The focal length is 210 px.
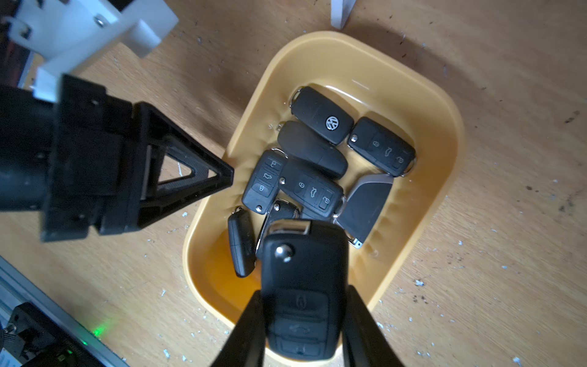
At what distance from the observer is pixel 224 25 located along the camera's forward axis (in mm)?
235

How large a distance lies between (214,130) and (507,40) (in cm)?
31.3

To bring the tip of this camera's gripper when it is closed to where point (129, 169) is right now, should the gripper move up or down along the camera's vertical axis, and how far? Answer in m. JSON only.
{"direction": "up", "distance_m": 0.057}

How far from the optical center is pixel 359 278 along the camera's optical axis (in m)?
0.20

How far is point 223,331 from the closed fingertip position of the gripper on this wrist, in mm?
224

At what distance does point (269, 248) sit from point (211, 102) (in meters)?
0.22

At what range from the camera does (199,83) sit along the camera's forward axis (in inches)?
9.56

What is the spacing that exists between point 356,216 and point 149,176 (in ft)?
0.58

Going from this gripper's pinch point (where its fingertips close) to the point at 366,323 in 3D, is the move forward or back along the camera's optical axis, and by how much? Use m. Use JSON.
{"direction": "back", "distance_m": 0.029}

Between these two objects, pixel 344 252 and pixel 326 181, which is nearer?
pixel 344 252

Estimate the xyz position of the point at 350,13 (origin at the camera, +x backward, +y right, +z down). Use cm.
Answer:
(-21.5, 5.7, -16.4)

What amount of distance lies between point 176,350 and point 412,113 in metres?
0.38

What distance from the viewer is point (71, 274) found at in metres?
0.29

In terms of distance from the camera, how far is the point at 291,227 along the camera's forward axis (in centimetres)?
7.8

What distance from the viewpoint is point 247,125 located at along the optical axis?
17.6 cm

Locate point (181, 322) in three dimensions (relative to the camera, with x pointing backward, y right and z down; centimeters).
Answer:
(-26.6, -15.0, 17.0)

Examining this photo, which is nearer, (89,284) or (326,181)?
(326,181)

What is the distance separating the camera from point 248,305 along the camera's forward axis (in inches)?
3.32

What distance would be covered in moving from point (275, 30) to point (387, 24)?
0.388 feet

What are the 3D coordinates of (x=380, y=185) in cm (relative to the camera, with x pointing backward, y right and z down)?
(-20.6, 8.4, 0.3)

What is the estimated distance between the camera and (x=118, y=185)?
0.342 feet

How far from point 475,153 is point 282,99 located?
200 millimetres

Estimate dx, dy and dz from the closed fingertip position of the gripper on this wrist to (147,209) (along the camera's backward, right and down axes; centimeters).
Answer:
(-2.4, -8.8, -3.6)

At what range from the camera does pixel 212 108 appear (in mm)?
242

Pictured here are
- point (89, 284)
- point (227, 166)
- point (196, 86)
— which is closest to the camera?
point (227, 166)

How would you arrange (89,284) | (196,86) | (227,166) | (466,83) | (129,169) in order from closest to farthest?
(129,169)
(227,166)
(466,83)
(196,86)
(89,284)

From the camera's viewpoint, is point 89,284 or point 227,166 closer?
point 227,166
